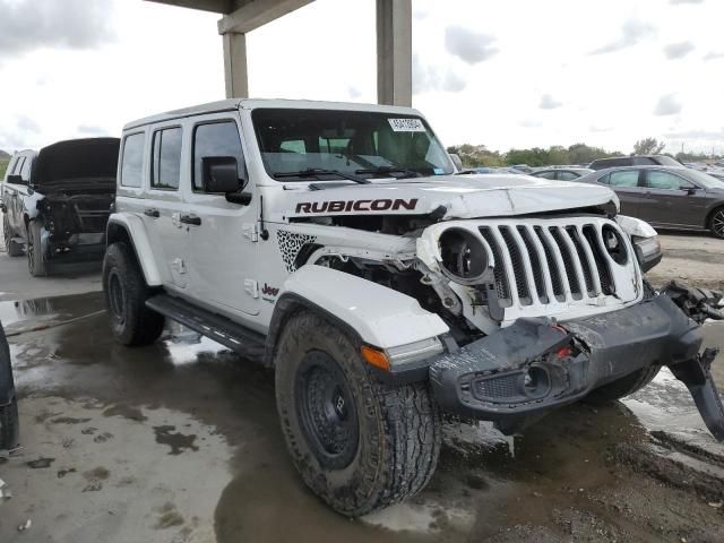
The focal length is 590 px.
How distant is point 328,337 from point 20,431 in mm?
2282

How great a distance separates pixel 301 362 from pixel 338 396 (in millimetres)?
237

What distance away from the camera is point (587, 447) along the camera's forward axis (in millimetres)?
3283

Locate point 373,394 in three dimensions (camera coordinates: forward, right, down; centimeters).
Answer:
(235, 5, 49)

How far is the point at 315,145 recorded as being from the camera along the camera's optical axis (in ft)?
12.0

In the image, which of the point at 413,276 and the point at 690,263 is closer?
the point at 413,276

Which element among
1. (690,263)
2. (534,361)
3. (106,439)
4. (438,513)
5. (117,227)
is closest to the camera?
(534,361)

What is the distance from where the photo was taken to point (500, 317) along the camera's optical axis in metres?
2.40

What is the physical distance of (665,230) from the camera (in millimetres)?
11883

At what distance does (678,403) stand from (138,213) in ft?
14.2

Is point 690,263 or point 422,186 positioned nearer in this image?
point 422,186

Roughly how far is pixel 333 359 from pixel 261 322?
1052mm

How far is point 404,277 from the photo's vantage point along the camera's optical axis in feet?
9.14

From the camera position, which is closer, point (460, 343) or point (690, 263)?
point (460, 343)

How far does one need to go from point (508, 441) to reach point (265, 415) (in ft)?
4.95

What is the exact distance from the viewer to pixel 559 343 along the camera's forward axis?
2240 millimetres

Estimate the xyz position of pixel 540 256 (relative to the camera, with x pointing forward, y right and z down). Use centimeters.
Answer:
(258, 78, -7)

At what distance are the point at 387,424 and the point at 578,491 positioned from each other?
1.18m

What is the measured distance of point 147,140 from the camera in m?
4.78

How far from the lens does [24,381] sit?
4.40 meters

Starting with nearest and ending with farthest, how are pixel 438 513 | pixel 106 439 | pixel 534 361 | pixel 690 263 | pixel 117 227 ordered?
pixel 534 361
pixel 438 513
pixel 106 439
pixel 117 227
pixel 690 263

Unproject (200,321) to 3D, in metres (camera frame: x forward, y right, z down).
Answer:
(3.97, -1.09, 0.34)

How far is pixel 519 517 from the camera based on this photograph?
2.64m
